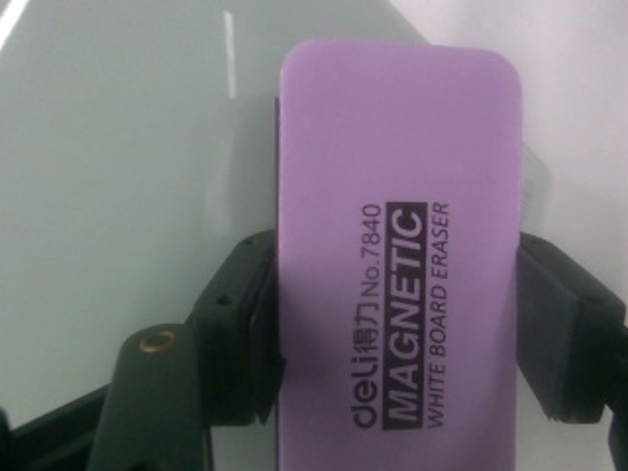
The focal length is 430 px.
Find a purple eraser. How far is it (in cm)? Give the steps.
Location: (399, 232)
Edges: (279, 256), (513, 256)
Size in pixels = 513 − 279 = 234 px
Physical size ≈ 4.4 cm
Depth = focal length × physical size / size in pixels = 430 × 4.4 / 234 = 8.1 cm
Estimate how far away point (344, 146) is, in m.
0.08
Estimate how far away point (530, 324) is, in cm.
7.7
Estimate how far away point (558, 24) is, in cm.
21.2
